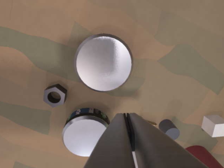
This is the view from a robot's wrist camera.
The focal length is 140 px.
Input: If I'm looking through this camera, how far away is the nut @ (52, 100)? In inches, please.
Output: 9.0
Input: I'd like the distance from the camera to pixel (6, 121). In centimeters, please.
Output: 24.4
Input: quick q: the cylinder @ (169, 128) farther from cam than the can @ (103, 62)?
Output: yes
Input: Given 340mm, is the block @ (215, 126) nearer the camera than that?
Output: yes
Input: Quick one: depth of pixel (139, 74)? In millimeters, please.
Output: 236
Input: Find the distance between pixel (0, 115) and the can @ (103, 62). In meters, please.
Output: 0.209
